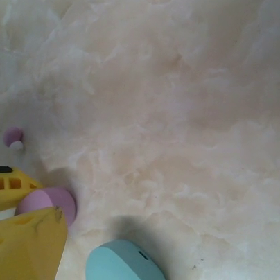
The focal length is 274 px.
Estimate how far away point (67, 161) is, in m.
0.241
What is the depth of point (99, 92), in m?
0.226
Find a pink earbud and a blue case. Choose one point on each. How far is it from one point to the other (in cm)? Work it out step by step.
Pink earbud: pixel (14, 136), depth ≈ 27.4 cm
Blue case: pixel (121, 262), depth ≈ 17.2 cm
Difference across the image ≈ 14.8 cm
Depth difference = 27.4 - 17.2 = 10.2 cm
Distance = √(difference across the image² + depth difference²) = √(14.8² + 10.2²) = 18.0 cm
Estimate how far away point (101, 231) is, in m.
0.214
